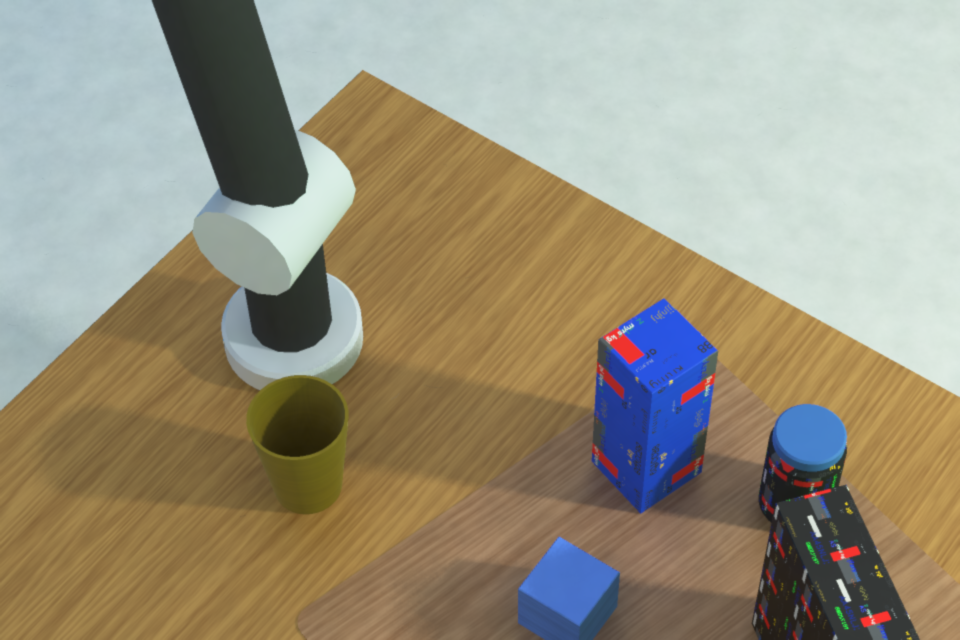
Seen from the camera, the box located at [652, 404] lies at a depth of 1.7m.
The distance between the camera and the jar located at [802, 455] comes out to 1.7m.
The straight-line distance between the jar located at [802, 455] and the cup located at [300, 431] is 0.5m.
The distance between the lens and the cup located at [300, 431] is 1.8m.
